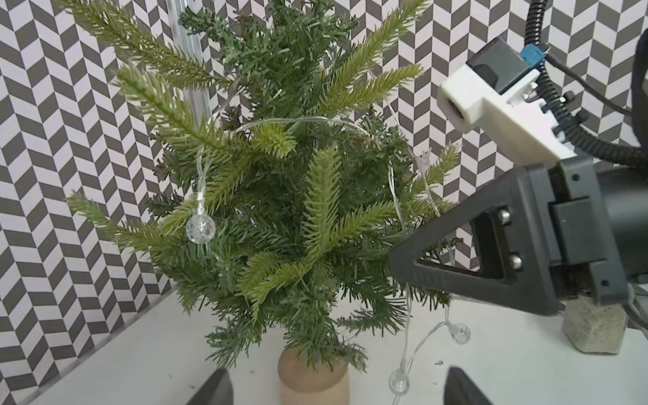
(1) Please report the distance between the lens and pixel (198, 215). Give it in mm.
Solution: 191mm
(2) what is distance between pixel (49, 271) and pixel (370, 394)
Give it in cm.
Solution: 42.2cm
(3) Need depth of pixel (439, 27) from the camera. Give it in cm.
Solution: 47.4cm
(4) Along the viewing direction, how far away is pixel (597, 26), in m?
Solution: 0.426m
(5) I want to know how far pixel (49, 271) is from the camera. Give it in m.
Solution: 0.425m
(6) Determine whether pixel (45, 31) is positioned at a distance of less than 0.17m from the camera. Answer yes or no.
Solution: no
